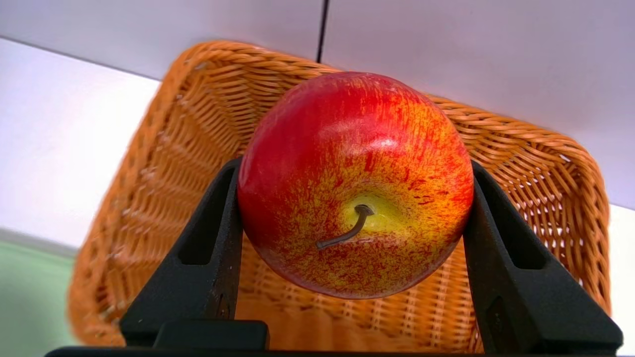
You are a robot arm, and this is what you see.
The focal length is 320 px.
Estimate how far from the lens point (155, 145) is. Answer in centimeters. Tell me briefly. Point (155, 145) lies at roughly 19.5 cm from the camera.
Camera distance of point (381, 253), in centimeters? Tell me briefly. The z-distance from the camera to point (381, 253) is 9.4 cm.
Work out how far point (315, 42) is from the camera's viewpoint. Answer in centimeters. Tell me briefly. The camera sees point (315, 42) at a depth of 20.2 cm.
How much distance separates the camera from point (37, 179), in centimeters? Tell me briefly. The range from the camera to point (37, 179) is 26.5 cm.
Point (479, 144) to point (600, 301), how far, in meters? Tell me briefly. Point (479, 144) and point (600, 301) sit about 0.117 m from each other.
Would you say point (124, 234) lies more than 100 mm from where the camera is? yes
